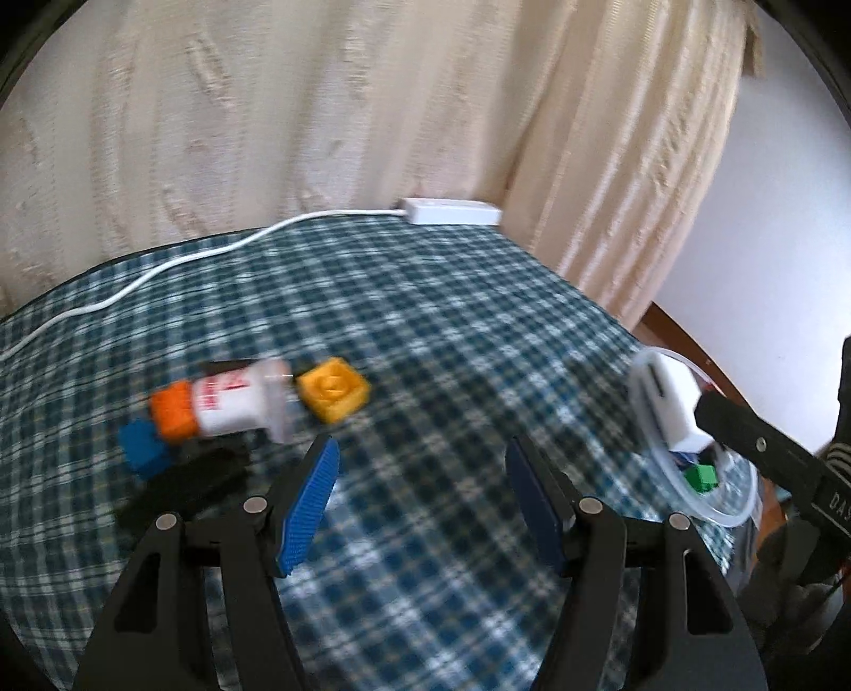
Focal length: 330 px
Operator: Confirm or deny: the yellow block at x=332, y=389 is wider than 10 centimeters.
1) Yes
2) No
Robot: 2)
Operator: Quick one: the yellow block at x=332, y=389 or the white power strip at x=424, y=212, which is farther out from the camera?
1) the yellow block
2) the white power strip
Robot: 2)
